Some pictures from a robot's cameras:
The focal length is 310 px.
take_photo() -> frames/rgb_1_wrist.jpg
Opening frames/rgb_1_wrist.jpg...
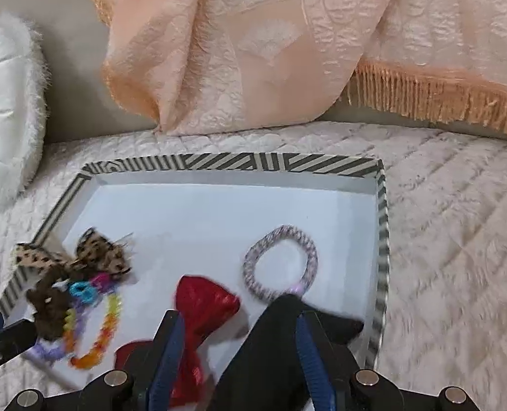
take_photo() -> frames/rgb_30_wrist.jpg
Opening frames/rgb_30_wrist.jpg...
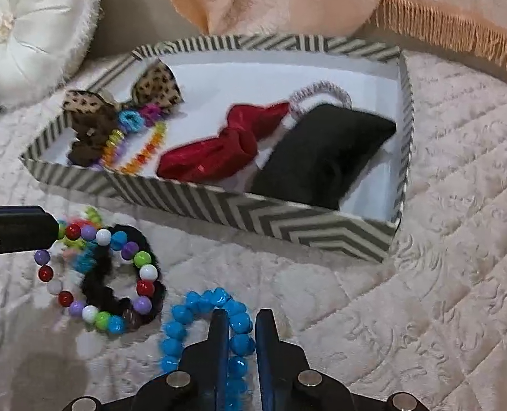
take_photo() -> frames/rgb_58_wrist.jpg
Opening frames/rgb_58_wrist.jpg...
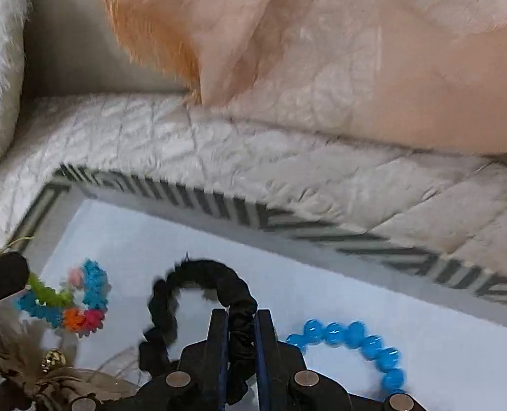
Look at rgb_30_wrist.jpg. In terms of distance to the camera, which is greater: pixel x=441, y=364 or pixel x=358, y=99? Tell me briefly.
Pixel x=358, y=99 sits farther back.

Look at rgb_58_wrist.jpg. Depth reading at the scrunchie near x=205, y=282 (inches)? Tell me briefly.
Looks like 5.4 in.

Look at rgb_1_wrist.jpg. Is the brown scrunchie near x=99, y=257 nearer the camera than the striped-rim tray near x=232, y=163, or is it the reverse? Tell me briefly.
Pretty sure it's the brown scrunchie.

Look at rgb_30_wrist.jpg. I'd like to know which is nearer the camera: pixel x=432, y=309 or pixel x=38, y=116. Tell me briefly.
Pixel x=432, y=309, I think.

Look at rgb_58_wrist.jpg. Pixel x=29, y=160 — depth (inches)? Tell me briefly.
Roughly 10.7 in from the viewpoint.

